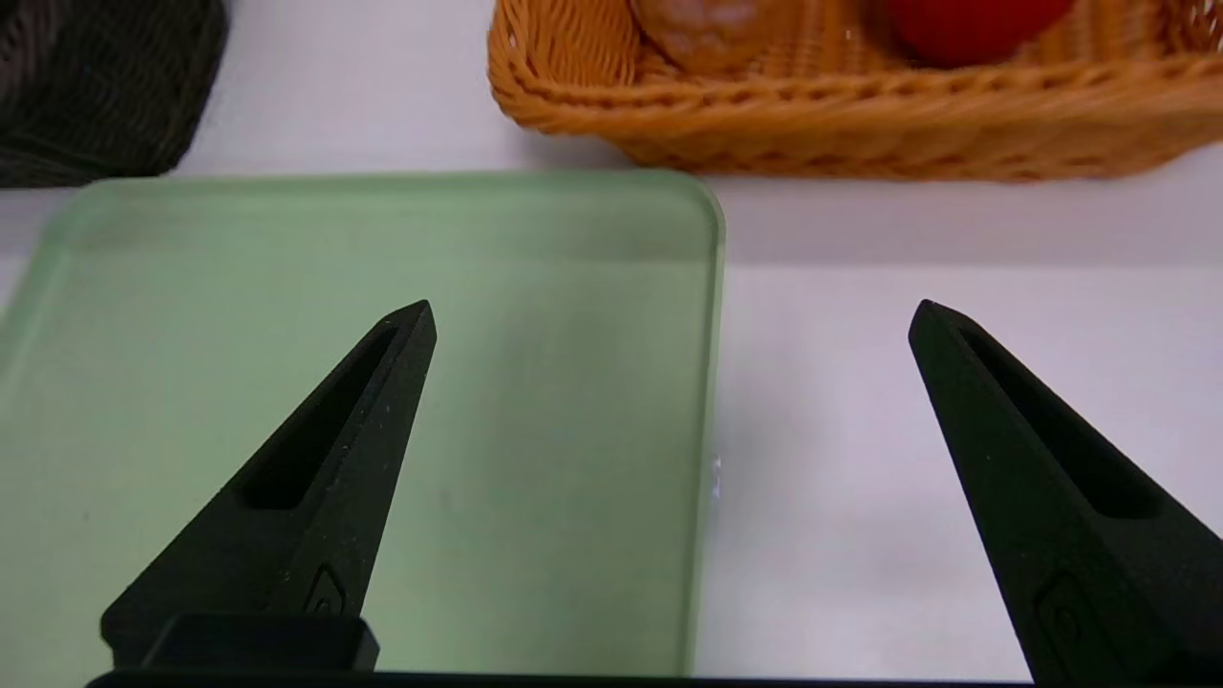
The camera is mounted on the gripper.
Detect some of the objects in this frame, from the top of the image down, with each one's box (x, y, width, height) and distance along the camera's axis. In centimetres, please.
- orange wicker basket: [489, 0, 734, 182]; 18.3 cm
- black wicker basket: [0, 0, 228, 187]; 29.9 cm
- green tray: [0, 172, 723, 514]; 25.3 cm

